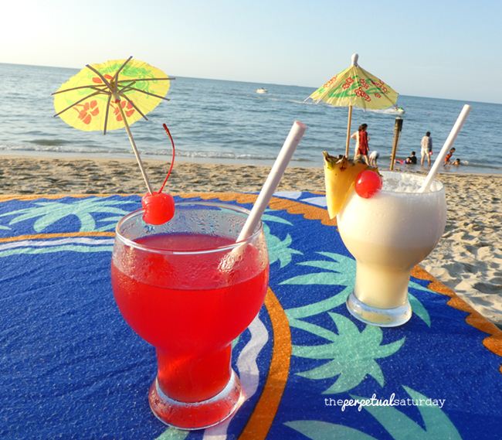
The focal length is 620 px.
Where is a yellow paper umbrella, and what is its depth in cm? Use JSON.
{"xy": [111, 97], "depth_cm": 49.7}
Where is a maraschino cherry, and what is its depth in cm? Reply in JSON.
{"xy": [159, 199], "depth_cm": 40.8}
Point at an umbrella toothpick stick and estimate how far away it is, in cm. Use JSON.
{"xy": [134, 146], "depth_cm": 43.2}
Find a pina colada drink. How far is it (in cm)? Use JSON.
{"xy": [382, 233], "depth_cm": 50.2}
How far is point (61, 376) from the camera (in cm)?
42.2
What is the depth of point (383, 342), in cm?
47.4
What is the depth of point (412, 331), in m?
0.493
